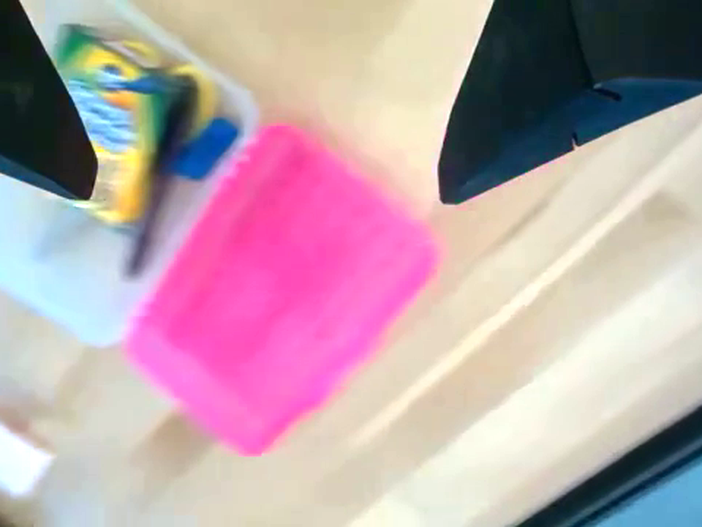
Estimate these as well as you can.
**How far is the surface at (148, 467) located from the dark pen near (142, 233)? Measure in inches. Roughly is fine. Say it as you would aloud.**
Nine inches.

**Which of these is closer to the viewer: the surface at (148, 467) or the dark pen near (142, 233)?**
The dark pen near (142, 233).

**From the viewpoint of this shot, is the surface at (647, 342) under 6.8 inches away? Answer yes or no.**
No.

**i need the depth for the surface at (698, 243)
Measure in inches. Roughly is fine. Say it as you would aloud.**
Twelve inches.

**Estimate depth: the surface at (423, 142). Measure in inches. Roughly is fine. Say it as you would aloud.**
Twelve inches.

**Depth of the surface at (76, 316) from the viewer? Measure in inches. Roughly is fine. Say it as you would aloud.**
Thirteen inches.

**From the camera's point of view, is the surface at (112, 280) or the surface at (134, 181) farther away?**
The surface at (112, 280).

